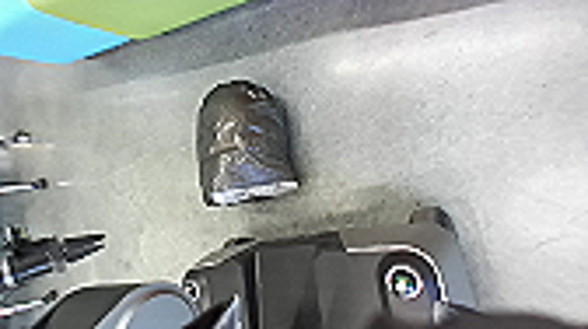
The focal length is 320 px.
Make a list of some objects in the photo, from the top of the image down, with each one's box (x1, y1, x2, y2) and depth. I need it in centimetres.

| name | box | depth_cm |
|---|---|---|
| dark plastic pouch | [196, 80, 298, 206] | 78.5 |
| black pointed tool | [0, 234, 105, 290] | 58.6 |

